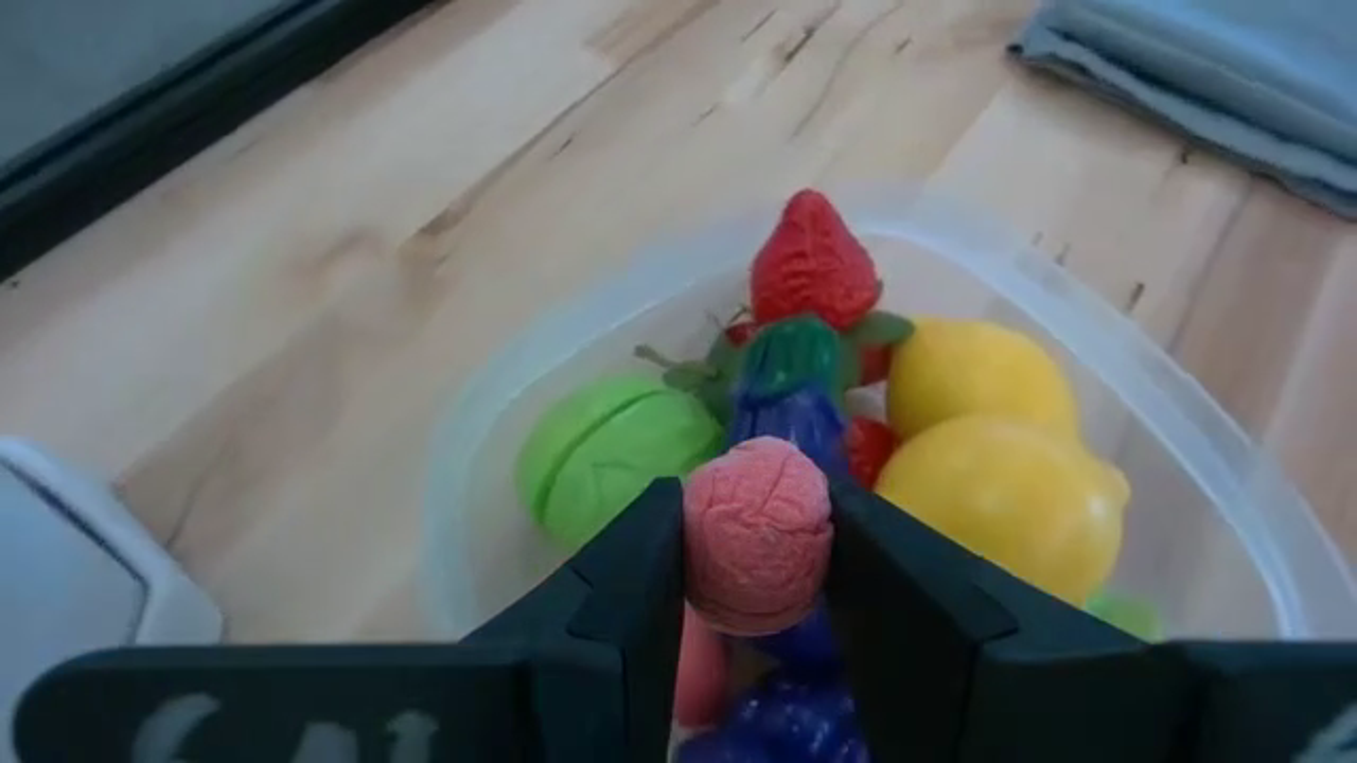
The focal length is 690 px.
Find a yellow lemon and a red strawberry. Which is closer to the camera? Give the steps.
Yellow lemon: at (1001, 484), depth ≈ 12.5 cm
Red strawberry: at (813, 274), depth ≈ 16.5 cm
Comparison: 12.5 < 16.5
Closer to the camera: yellow lemon
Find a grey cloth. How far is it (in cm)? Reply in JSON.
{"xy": [1237, 66], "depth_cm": 25.4}
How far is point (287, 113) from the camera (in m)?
0.270
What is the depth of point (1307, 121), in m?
0.249
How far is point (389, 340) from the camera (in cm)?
22.0
